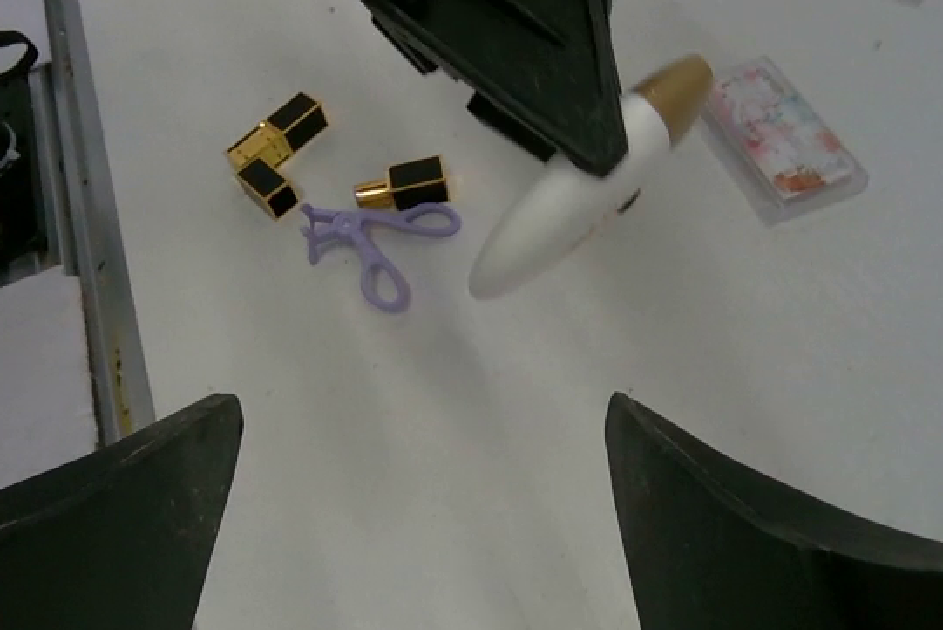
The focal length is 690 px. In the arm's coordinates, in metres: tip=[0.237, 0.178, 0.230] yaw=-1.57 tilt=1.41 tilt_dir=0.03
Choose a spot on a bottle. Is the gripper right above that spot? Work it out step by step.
Bottle: at (567, 205)
Where the gripper would land: (496, 591)
Error right in the image ≈ 0.037 m
Error up in the image ≈ 0.075 m
Image right, in the arm's axes = (cos(yaw), sin(yaw)) = (cos(-1.57), sin(-1.57)) = (0.001, -1.000)
Image up, in the arm's axes = (-sin(yaw), cos(yaw)) = (1.000, 0.001)
Move = error right × image right + error up × image up = 0.037 × (0.001, -1.000) + 0.075 × (1.000, 0.001) = (0.075, -0.037) m
New position = tip + move = (0.237, 0.178) + (0.075, -0.037) = (0.312, 0.141) m
Length of the move = √(0.075² + (-0.037)²) = 0.084 m
Lined up (within 0.02 m)? 0.084 ≥ 0.02, so no
